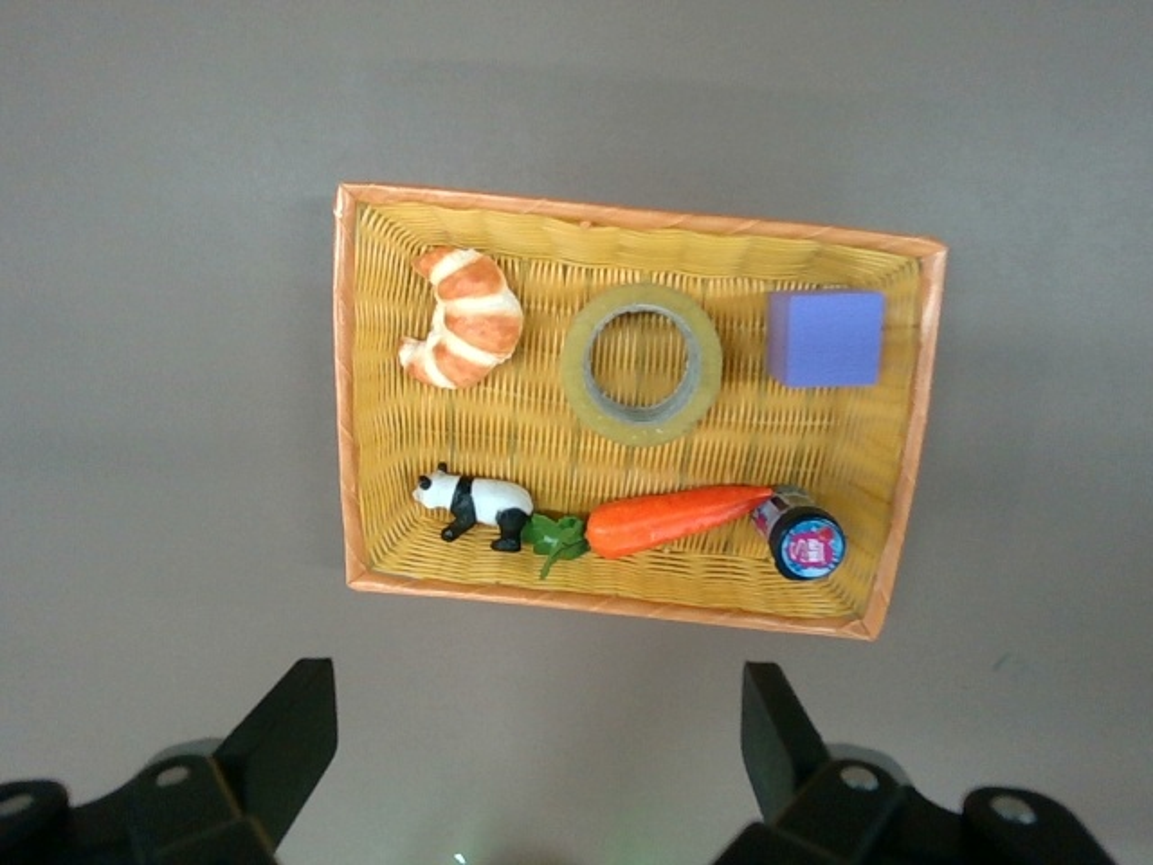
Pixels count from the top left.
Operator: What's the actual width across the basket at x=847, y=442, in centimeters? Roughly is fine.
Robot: ~28 centimeters
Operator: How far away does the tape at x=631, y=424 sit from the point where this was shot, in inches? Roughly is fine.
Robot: ~19 inches
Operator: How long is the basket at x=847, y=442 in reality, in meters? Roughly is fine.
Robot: ~0.40 meters
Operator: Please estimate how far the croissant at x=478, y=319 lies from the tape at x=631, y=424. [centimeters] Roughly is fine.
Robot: ~13 centimeters
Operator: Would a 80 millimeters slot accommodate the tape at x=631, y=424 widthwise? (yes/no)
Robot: no
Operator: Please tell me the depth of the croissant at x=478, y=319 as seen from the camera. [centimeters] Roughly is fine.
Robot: ~47 centimeters
